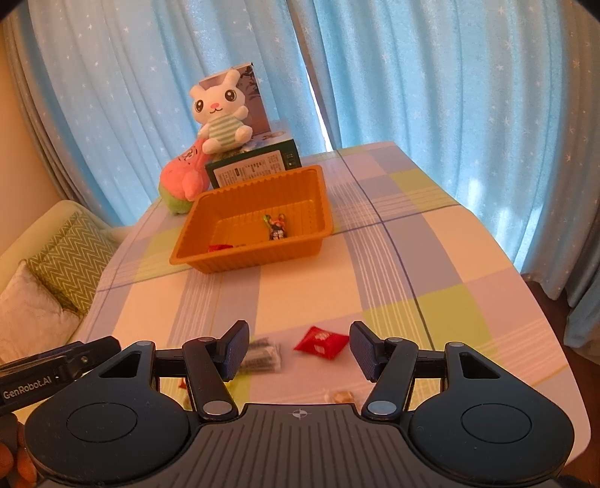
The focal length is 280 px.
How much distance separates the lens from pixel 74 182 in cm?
112.7

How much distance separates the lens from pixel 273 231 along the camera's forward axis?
19.07 inches

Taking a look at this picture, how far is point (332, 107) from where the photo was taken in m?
0.73

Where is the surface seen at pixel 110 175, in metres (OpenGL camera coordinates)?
(-0.949, 0.418, -1.121)

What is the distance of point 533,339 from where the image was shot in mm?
243

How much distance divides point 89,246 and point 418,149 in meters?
1.39

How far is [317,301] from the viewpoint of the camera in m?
0.38

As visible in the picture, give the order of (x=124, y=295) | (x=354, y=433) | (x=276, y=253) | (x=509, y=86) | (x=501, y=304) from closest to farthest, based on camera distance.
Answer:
(x=354, y=433) < (x=501, y=304) < (x=276, y=253) < (x=124, y=295) < (x=509, y=86)

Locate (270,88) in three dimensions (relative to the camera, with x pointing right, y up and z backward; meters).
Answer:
(-0.089, 0.504, -0.717)

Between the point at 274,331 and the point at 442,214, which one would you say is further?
the point at 442,214

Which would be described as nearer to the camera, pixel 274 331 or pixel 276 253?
pixel 274 331

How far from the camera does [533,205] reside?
2.434 ft

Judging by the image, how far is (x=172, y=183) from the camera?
636 mm

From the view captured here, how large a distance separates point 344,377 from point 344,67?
2.681ft

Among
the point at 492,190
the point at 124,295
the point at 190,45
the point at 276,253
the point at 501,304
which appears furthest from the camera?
the point at 492,190

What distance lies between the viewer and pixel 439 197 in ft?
1.61

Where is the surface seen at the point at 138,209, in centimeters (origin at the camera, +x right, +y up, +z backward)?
(-82.8, 25.6, -125.1)

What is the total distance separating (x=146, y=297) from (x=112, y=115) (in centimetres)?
93.8

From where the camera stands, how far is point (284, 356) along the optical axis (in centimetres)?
33.0

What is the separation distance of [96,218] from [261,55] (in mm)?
1236

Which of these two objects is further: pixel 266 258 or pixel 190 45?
pixel 190 45

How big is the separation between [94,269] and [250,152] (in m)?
0.98

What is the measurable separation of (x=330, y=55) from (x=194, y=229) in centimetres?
62.2
